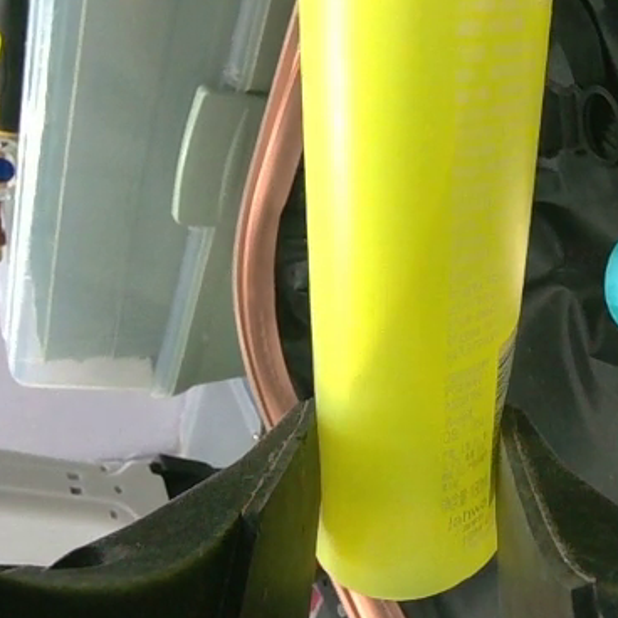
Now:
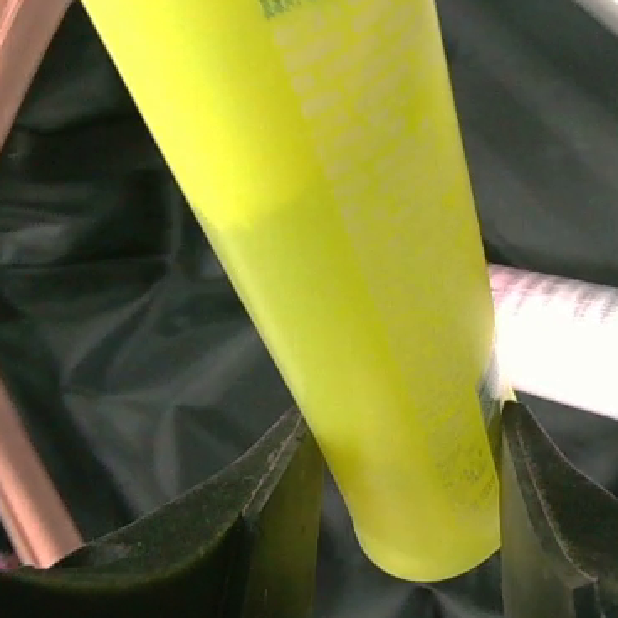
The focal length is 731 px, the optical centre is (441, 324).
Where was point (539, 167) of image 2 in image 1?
out of view
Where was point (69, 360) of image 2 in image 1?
hidden
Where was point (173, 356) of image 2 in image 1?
hidden
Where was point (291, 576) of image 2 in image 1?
on the gripper
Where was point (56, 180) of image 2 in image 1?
hidden
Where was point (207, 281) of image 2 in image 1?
hidden
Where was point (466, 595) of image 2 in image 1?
out of view
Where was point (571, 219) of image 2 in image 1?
out of view
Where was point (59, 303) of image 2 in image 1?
hidden
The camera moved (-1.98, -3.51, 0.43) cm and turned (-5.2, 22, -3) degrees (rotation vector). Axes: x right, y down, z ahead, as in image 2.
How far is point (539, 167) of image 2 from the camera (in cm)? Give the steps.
Same point in image 1: out of view, so can't triangulate
Estimated depth ≈ 28.1 cm
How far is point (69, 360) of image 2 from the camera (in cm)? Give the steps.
Same point in image 1: hidden, so can't triangulate
Estimated depth ≈ 36.3 cm
